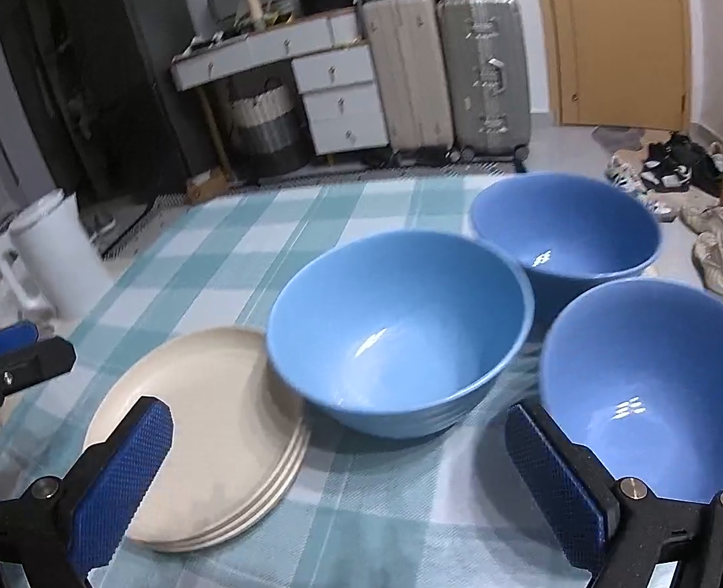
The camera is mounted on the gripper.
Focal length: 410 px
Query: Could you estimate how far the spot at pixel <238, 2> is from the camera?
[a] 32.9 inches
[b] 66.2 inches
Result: [b] 66.2 inches
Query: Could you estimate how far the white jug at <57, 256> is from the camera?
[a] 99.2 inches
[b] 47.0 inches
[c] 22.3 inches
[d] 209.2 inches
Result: [c] 22.3 inches
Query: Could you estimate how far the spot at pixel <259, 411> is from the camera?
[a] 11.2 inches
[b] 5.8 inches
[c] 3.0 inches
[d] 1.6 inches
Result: [a] 11.2 inches
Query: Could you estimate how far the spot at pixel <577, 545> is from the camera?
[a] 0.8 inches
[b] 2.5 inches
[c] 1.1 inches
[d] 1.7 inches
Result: [b] 2.5 inches
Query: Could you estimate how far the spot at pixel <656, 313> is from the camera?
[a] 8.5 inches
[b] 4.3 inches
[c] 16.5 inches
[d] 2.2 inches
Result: [a] 8.5 inches
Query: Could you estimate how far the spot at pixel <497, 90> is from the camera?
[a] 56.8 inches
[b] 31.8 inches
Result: [a] 56.8 inches
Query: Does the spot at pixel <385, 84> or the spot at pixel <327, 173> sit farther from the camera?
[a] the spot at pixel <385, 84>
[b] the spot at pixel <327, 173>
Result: [b] the spot at pixel <327, 173>
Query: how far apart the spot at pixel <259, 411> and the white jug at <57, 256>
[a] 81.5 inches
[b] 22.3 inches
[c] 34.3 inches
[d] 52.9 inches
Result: [b] 22.3 inches
